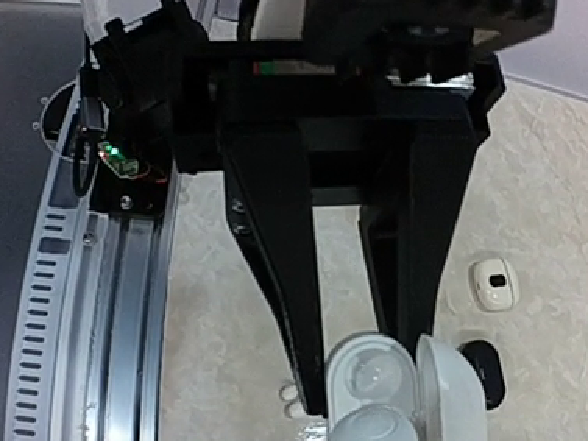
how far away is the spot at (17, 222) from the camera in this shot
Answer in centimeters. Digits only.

44.3

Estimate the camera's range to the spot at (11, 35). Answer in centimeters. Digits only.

52.2

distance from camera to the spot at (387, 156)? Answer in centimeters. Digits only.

15.9

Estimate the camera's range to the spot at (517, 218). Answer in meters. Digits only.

0.554

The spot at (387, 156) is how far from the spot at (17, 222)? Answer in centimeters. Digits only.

40.0

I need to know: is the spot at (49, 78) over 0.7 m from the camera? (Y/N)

N

